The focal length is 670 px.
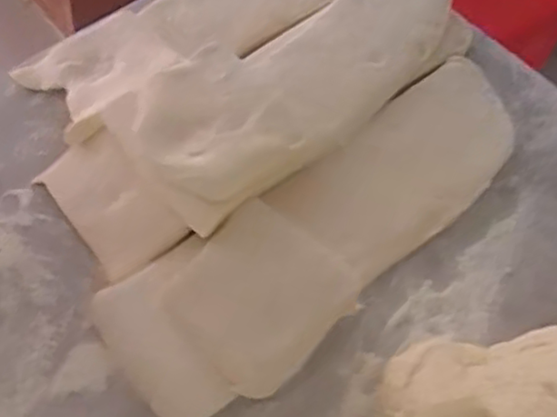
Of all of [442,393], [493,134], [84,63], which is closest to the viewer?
[442,393]

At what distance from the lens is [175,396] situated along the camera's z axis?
1.487 ft

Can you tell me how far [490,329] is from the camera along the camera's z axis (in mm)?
543

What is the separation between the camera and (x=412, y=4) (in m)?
0.648

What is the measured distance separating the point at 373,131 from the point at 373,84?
4.7 cm

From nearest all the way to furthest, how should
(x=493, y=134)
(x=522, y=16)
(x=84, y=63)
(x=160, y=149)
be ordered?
(x=160, y=149), (x=84, y=63), (x=493, y=134), (x=522, y=16)

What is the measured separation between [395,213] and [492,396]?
179mm

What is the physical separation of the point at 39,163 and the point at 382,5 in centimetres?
35.3

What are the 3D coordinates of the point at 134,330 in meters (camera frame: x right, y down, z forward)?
(-0.102, 0.085, 0.467)

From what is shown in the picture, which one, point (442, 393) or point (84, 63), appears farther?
point (84, 63)

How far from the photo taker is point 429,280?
548mm

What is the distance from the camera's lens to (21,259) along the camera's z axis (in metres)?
0.488

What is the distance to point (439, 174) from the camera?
22.96 inches

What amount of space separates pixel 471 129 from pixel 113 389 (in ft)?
1.226

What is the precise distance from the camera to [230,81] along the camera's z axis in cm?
50.3

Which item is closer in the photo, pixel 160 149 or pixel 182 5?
pixel 160 149

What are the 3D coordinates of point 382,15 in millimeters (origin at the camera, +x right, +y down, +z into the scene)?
(96, -182, 635)

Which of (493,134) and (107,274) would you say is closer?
(107,274)

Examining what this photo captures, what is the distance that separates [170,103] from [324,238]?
6.02 inches

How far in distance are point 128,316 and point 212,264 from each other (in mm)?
70

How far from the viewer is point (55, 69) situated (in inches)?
21.75

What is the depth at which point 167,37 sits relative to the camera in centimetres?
57.6

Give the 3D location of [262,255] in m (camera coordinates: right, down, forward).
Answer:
(-0.013, 0.033, 0.480)
